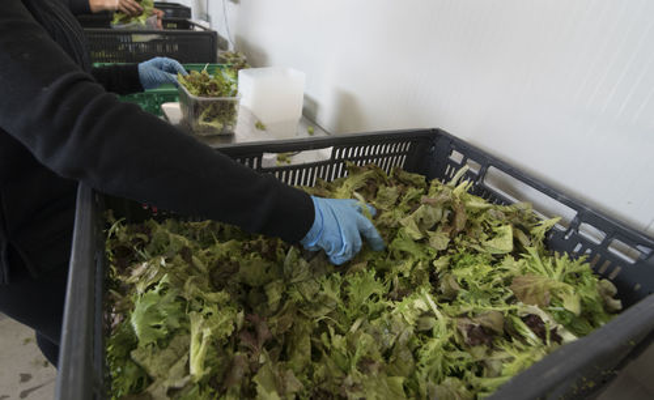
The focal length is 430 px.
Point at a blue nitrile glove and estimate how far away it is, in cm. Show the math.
Pixel: (340, 229)
Edge pixels: (313, 225), (381, 237)
Size in pixels = √((381 - 313)² + (237 - 225)²) = 69 px
Actual size ≈ 11.9 cm
Depth = focal length · actual size / size in pixels = 430 · 11.9 / 69 = 74.2 cm
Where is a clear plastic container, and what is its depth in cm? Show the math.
Pixel: (208, 113)
Edge pixels: (179, 105), (236, 120)
Size in pixels = √((236 - 179)² + (120 - 105)²) = 59 px
Actual size ≈ 15.9 cm
Depth = focal length · actual size / size in pixels = 430 · 15.9 / 59 = 115.9 cm
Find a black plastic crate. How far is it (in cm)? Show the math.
Pixel: (152, 45)
Edge pixels: (88, 43), (217, 46)
Size in pixels = √((217 - 88)² + (46 - 43)²) = 129 px
Actual size ≈ 42.8 cm
Depth = focal length · actual size / size in pixels = 430 · 42.8 / 129 = 142.7 cm
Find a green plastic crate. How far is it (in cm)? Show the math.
Pixel: (164, 90)
Edge pixels: (123, 101), (229, 66)
Size in pixels = √((229 - 123)² + (101 - 66)²) = 112 px
Actual size ≈ 34.2 cm
Depth = focal length · actual size / size in pixels = 430 · 34.2 / 112 = 131.3 cm
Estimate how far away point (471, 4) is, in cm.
91.1
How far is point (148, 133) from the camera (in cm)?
54.7
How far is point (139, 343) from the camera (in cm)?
58.4
